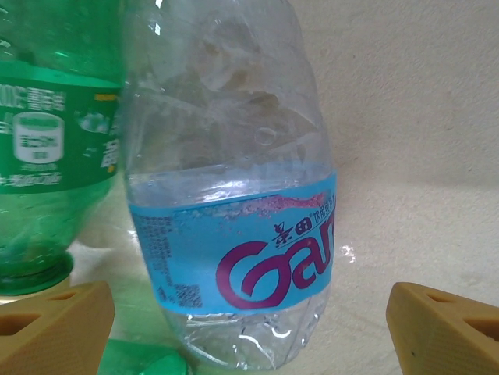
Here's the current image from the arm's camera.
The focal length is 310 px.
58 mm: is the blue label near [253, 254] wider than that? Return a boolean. false
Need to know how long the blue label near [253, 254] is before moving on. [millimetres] It's about 62 mm long.
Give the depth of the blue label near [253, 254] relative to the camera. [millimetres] It's about 90 mm away.
